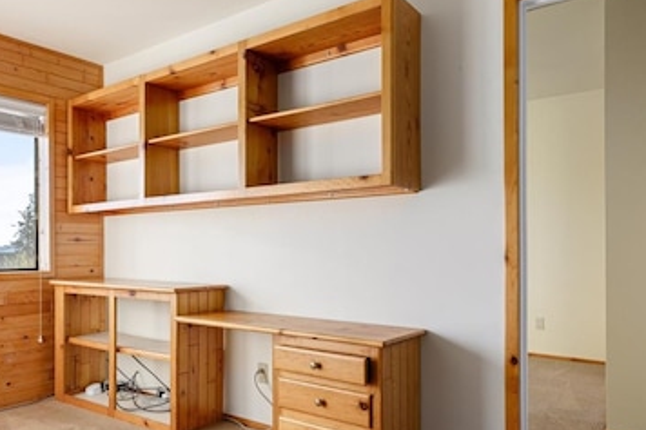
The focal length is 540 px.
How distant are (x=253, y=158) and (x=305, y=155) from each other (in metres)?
0.31

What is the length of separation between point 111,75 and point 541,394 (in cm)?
402

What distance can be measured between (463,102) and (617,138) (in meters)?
1.19

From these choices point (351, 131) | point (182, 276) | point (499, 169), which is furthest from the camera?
point (182, 276)

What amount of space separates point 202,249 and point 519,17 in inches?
85.8

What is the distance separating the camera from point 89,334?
12.2ft

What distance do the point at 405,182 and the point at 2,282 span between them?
8.93ft

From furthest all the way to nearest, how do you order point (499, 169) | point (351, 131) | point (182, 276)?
point (182, 276), point (351, 131), point (499, 169)

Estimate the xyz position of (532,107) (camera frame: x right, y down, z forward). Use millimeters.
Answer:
(2021, -1040, 5763)

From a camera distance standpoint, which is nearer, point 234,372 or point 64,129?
point 234,372

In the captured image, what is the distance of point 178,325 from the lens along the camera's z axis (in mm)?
2998

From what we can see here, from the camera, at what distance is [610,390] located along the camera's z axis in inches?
126

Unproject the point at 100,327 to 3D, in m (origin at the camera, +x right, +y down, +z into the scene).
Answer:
(-1.69, 0.86, 3.91)

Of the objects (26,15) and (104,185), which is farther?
(104,185)

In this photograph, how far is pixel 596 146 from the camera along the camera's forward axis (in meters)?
5.45

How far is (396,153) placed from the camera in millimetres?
2413

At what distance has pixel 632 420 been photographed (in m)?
3.12

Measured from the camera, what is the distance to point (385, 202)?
2.77 metres

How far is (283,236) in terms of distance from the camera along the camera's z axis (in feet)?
10.2

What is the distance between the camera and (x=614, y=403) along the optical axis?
3.17 m

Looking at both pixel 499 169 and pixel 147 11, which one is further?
pixel 147 11

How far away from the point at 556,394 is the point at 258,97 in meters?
3.03

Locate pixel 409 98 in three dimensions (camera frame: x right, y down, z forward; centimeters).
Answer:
(37, -52, 256)
